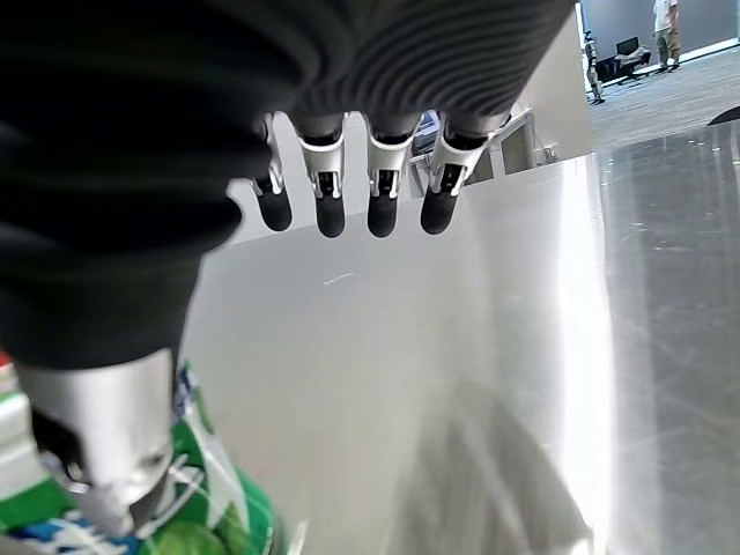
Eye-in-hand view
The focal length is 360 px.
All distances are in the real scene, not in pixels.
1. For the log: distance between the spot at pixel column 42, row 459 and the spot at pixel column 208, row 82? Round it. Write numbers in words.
seven centimetres
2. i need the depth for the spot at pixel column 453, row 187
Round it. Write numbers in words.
sixteen centimetres
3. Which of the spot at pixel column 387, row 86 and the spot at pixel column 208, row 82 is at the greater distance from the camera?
the spot at pixel column 387, row 86
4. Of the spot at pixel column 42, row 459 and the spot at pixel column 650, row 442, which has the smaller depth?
the spot at pixel column 42, row 459
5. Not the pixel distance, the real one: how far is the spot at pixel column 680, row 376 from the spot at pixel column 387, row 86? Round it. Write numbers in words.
twenty-two centimetres
